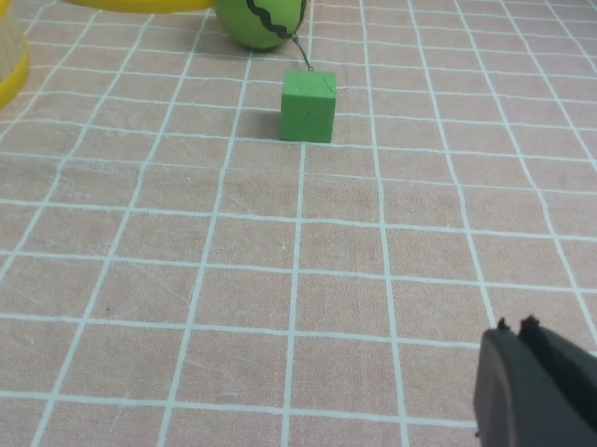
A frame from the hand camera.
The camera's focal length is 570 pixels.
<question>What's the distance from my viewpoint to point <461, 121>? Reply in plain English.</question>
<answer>The distance from the camera to point <461, 121> is 41.2 cm.</answer>
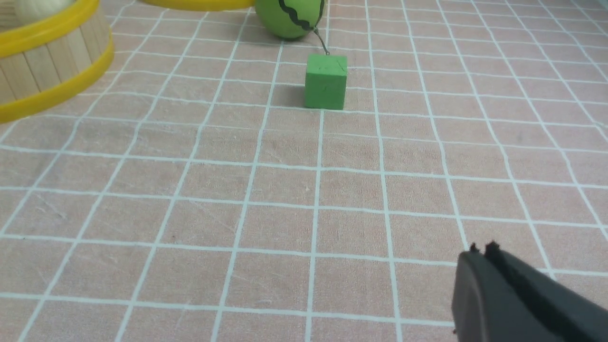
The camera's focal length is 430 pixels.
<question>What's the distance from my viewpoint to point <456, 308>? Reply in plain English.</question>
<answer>The distance from the camera to point <456, 308> is 10.4 cm.</answer>
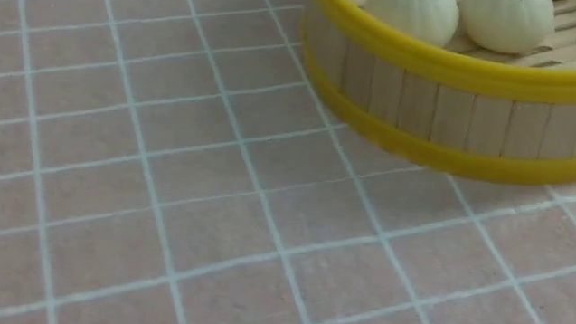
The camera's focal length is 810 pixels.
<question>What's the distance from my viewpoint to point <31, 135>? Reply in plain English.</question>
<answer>The distance from the camera to point <31, 135> is 41.5 cm.</answer>
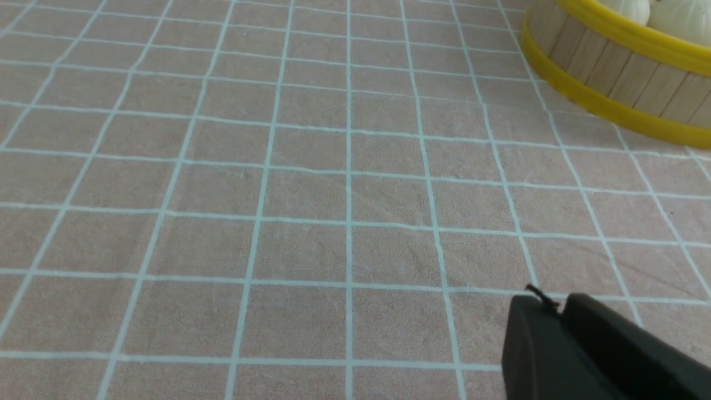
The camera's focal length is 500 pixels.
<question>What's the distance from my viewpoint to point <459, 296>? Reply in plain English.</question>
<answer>The distance from the camera to point <459, 296> is 24.4 cm.</answer>
